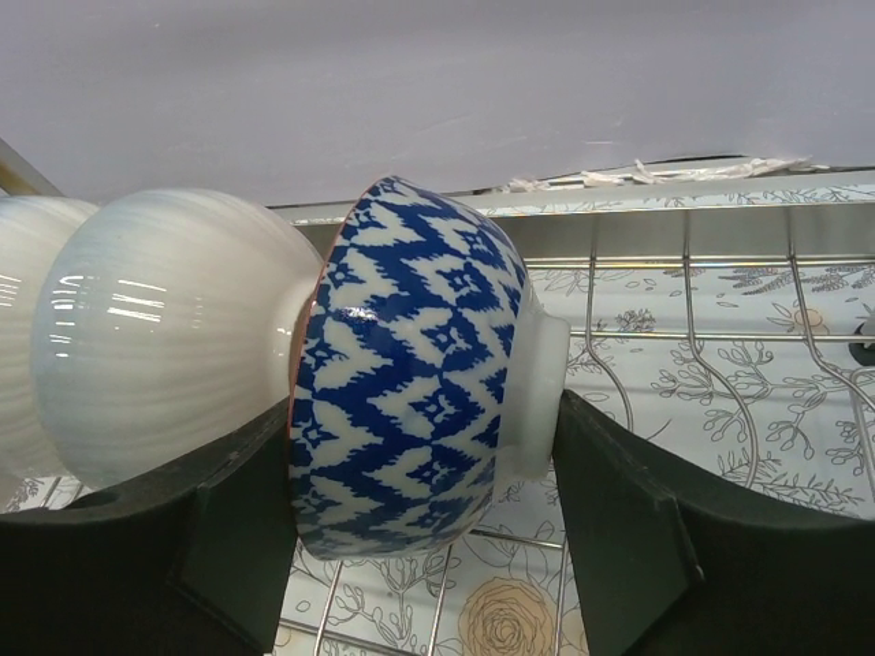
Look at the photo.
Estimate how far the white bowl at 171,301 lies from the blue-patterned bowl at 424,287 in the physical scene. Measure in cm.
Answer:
about 8 centimeters
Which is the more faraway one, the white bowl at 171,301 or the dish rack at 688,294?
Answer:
the dish rack
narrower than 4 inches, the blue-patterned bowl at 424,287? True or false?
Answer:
true
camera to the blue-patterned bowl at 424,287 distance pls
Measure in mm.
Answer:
about 122 millimeters
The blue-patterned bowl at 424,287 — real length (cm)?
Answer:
about 9 centimeters
